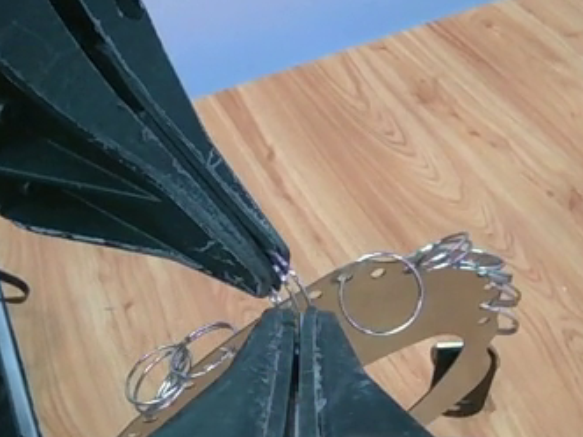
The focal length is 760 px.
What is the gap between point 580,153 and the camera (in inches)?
26.75

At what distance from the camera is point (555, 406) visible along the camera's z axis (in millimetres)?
511

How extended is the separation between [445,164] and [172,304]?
0.274 metres

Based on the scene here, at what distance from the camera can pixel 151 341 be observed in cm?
56.7

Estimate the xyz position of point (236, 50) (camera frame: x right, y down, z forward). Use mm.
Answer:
(-59, -179, 808)

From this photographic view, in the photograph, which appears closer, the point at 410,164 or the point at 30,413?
the point at 30,413

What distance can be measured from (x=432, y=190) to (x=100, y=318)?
0.299 m

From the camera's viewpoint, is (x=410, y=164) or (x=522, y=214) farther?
(x=410, y=164)

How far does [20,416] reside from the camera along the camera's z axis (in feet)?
1.738

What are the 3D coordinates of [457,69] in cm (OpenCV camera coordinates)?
(17.0, -15.2, 77.3)

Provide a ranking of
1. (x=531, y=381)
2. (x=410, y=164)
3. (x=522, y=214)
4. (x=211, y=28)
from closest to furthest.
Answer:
(x=531, y=381), (x=522, y=214), (x=410, y=164), (x=211, y=28)

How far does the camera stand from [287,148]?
0.704m

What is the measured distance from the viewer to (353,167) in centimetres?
68.2

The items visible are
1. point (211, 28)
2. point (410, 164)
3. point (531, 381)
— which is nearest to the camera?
point (531, 381)

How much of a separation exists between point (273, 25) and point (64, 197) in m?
0.630

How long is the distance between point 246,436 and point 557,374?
0.492 meters

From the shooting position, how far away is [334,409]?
9.2cm

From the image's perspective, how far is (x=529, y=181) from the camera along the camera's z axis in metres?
0.658

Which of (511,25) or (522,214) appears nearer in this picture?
(522,214)

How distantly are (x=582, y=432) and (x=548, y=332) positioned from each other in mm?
80

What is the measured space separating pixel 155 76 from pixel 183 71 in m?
0.636

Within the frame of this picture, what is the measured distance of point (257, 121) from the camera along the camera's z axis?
2.404 feet

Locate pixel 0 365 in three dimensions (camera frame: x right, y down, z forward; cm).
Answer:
(-21.3, 10.8, 55.0)
